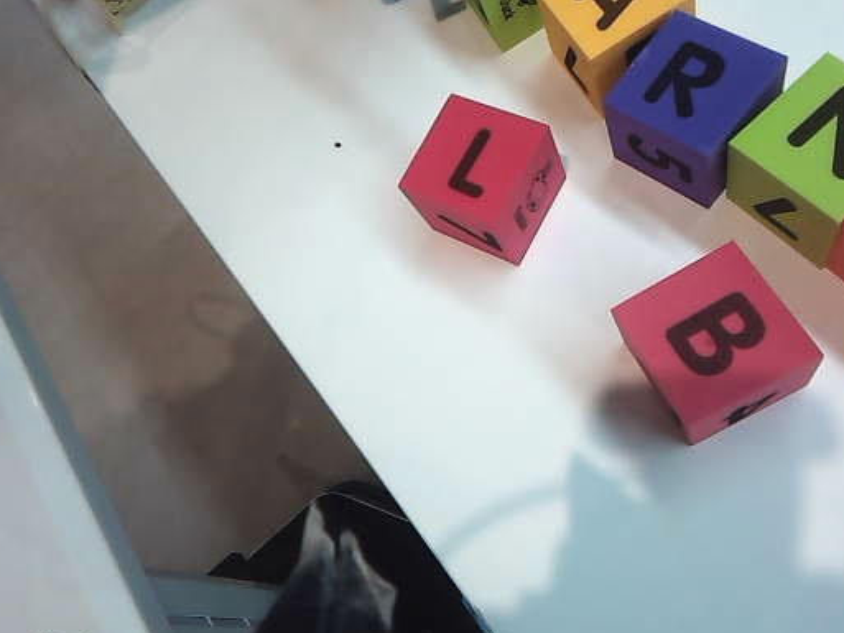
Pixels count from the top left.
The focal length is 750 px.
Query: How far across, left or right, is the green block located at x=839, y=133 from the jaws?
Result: right by 16.3 cm
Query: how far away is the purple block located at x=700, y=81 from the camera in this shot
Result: 29.8 cm
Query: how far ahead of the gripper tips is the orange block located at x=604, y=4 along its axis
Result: 27.9 cm
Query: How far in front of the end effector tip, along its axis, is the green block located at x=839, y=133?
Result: 20.0 cm
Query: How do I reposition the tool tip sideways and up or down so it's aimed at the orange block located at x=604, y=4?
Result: right by 9.0 cm, up by 1.1 cm
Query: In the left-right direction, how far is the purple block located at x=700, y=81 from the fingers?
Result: right by 12.1 cm
